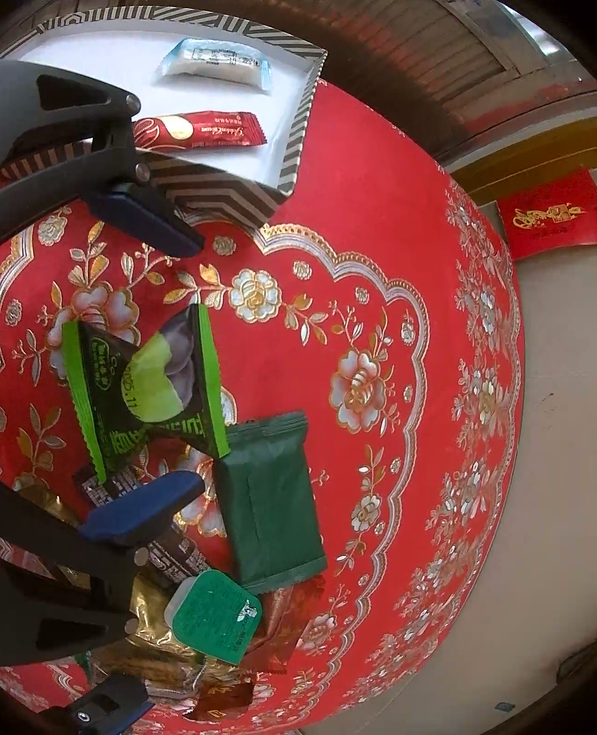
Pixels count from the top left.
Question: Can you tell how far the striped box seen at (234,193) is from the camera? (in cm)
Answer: 10.7 centimeters

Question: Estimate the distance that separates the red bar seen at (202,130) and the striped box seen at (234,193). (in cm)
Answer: 6.0 centimeters

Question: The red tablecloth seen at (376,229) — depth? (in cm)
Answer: 18.0 centimeters

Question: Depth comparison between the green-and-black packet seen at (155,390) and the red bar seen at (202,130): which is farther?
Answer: the red bar

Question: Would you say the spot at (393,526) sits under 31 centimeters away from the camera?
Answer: yes

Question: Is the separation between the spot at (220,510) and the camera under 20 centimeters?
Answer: yes

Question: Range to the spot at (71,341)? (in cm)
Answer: 8.6 centimeters

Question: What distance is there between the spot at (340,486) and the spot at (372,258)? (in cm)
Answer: 15.0 centimeters

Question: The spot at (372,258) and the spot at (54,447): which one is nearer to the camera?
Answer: the spot at (54,447)

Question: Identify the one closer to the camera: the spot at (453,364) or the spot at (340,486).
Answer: the spot at (340,486)

